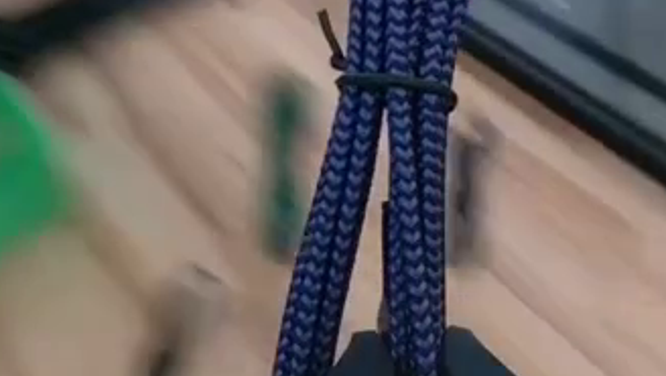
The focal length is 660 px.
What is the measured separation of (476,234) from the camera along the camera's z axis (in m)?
0.417

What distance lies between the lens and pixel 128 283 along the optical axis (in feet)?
1.360

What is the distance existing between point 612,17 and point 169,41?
5.562ft

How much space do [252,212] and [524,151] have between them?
7.56 inches

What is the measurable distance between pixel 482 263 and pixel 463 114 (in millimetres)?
132

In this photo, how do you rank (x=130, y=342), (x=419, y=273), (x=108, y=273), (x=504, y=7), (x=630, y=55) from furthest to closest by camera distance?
1. (x=504, y=7)
2. (x=630, y=55)
3. (x=108, y=273)
4. (x=130, y=342)
5. (x=419, y=273)

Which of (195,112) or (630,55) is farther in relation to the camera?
(630,55)

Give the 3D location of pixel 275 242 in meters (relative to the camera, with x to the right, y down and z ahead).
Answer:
(-0.037, 0.036, 0.426)

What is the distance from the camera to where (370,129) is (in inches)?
3.99

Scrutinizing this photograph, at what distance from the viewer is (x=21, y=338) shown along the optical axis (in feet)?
1.294

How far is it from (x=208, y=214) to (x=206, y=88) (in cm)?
13.2

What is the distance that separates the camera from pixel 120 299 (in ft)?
1.334

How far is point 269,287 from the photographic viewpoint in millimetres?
403

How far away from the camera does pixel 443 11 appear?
10.2 centimetres

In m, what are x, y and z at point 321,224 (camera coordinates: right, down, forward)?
(-0.002, 0.006, 0.101)

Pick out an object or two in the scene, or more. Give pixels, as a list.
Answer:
- purple braided cable (403,143)

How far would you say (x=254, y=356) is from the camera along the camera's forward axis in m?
0.373
